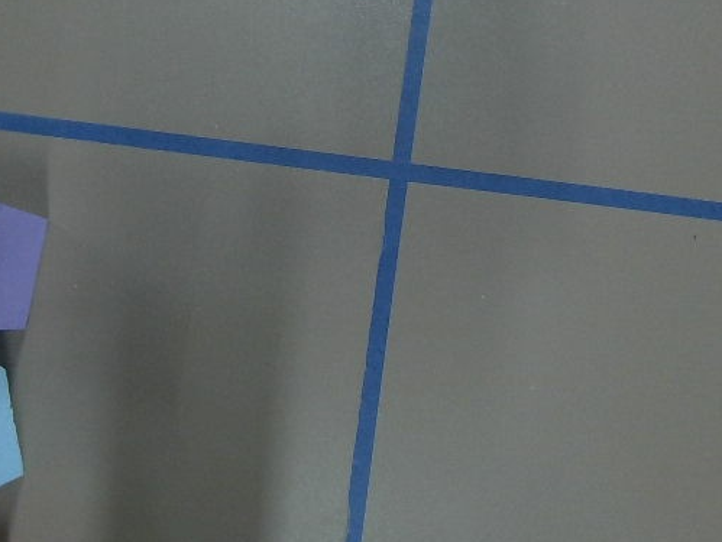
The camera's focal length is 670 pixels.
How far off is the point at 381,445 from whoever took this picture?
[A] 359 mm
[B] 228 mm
[A]
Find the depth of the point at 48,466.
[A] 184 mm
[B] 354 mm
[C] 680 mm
[B]
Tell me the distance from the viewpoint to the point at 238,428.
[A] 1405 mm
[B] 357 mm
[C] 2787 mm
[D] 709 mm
[B]
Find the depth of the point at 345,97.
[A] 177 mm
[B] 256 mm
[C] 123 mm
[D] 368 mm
[D]
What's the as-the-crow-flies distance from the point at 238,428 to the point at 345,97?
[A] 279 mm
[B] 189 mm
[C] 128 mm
[B]
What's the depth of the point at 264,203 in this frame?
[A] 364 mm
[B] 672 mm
[A]
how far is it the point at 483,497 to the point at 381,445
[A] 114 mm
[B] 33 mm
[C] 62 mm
[C]
